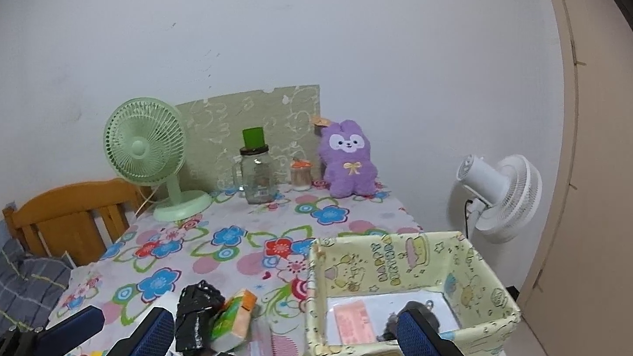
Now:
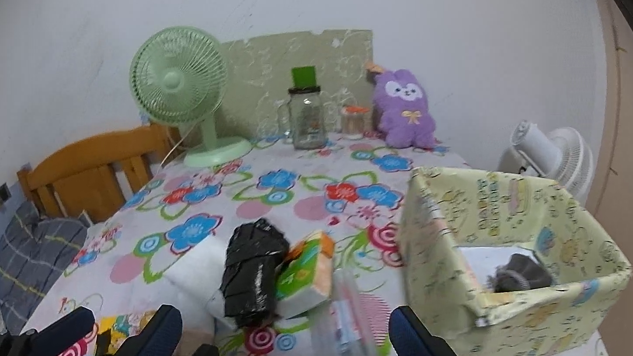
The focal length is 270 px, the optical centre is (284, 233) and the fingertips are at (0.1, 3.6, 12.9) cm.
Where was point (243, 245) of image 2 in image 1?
[187, 302]
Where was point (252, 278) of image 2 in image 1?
[193, 326]
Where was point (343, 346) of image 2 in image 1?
out of view
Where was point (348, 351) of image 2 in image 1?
out of view
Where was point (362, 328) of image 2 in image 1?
out of view
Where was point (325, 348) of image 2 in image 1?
out of view
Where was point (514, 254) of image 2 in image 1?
[409, 301]
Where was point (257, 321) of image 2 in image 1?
[197, 355]
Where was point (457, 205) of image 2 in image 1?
[355, 265]
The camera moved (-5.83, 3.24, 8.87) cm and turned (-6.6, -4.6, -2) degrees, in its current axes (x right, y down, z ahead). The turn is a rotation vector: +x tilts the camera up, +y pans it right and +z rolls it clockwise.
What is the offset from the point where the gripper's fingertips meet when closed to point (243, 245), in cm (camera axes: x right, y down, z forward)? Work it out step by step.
Same point in image 1: (187, 302)
Lens distortion: too large to triangulate
Estimated depth ≈ 22.8 cm
Right of the camera = (x - centre x) × depth / focal length = (243 - 284) × 22.8 / 270 = -3.5 cm
Down from the camera = (y - centre y) × depth / focal length = (245 - 233) × 22.8 / 270 = 1.0 cm
Offset = (right, down, depth) - fingertips = (-3.5, 1.0, 22.8) - (0.1, 3.6, 12.9) = (-3.6, -2.6, 9.9) cm
If I closed now, would that point be between the fingertips? no
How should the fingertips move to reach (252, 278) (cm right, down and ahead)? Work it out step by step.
Same point in image 1: (193, 326)
Lens distortion: too large to triangulate
Estimated depth ≈ 21.0 cm
Right of the camera = (x - centre x) × depth / focal length = (252 - 284) × 21.0 / 270 = -2.5 cm
Down from the camera = (y - centre y) × depth / focal length = (278 - 233) × 21.0 / 270 = 3.5 cm
Offset = (right, down, depth) - fingertips = (-2.5, 3.5, 21.0) - (0.1, 3.6, 12.9) = (-2.6, -0.1, 8.1) cm
If I closed now, would that point be between the fingertips? no
